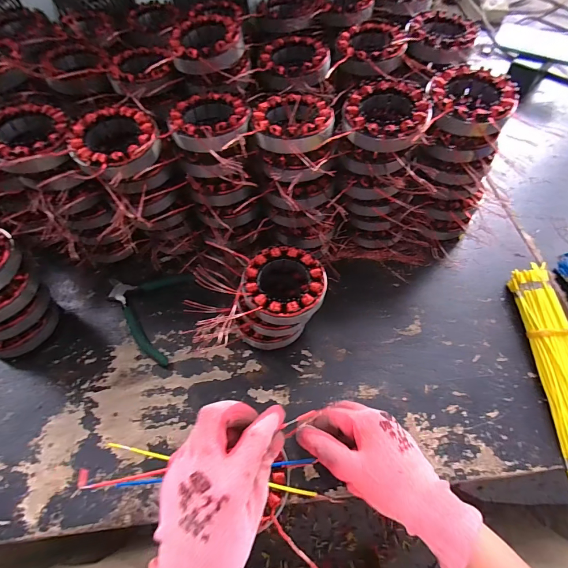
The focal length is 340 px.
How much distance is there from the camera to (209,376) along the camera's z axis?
1.293ft

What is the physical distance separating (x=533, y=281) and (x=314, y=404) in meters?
0.307

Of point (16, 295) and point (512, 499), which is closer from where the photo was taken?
point (16, 295)

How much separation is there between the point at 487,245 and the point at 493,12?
70.0 centimetres

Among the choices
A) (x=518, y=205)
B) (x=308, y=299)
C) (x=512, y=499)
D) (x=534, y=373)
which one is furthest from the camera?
(x=512, y=499)

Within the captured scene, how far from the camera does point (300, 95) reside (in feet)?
1.241

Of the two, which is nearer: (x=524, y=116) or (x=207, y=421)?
(x=207, y=421)

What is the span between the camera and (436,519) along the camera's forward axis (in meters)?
0.242

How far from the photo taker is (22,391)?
0.389 metres

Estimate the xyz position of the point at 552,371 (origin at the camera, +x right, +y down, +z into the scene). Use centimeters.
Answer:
(29.1, 9.5, 36.7)

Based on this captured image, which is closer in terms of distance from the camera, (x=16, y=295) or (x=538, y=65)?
(x=16, y=295)

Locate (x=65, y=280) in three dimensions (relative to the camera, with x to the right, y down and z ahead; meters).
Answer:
(-0.305, -0.005, 0.472)

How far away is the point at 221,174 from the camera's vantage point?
35.9cm

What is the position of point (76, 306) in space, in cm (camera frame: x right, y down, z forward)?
(-27.9, 3.0, 45.5)

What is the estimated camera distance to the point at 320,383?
0.387 meters

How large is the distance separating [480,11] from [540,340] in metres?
0.808

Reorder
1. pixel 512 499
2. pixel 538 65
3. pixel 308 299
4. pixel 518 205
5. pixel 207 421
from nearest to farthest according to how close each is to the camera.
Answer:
pixel 207 421, pixel 308 299, pixel 518 205, pixel 538 65, pixel 512 499

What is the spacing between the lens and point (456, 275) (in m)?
0.458

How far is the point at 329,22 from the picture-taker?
0.492m

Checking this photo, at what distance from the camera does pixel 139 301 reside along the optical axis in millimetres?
458

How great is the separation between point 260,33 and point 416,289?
17.78 inches

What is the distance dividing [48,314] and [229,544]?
34.5 centimetres

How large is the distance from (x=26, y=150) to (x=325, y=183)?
1.002ft
